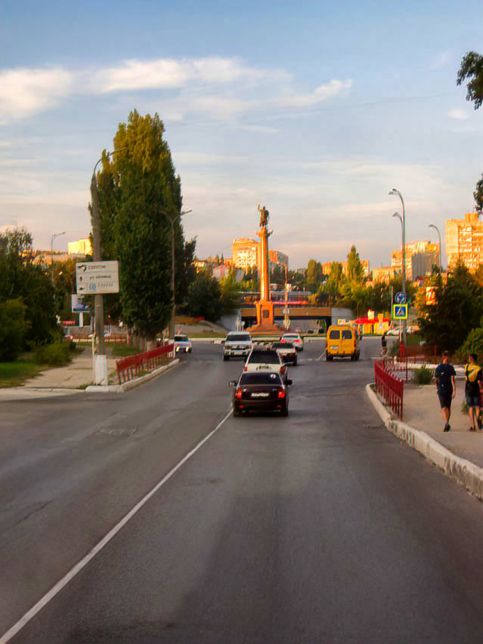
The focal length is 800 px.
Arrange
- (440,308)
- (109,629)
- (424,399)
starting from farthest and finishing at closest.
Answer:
(440,308)
(424,399)
(109,629)

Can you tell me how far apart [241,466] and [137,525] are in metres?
4.98

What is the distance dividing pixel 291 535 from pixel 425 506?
254 centimetres

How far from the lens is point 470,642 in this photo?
18.3ft

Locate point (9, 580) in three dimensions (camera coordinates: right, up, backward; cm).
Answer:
(-207, -231, -717)

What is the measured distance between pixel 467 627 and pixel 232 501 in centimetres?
537

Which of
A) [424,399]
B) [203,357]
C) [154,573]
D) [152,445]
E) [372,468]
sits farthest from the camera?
[203,357]

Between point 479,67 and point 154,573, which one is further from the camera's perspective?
point 479,67

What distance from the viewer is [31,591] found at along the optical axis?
6832 millimetres

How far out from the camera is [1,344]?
4447 centimetres

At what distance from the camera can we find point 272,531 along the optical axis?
909 cm

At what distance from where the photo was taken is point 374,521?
959 centimetres

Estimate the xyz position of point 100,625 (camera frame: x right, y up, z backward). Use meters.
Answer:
(-1.04, -2.25, -5.94)

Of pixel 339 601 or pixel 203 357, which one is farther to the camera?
pixel 203 357

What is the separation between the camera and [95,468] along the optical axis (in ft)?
46.2

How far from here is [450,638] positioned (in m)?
5.67

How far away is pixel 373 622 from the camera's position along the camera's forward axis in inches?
236

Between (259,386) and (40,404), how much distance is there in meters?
7.84

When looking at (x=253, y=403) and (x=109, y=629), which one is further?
(x=253, y=403)

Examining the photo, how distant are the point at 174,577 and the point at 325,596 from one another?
1.43 metres

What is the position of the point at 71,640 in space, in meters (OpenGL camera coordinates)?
(-1.20, -2.25, -5.64)

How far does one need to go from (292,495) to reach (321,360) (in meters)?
43.5

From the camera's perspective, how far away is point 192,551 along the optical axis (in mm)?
8180
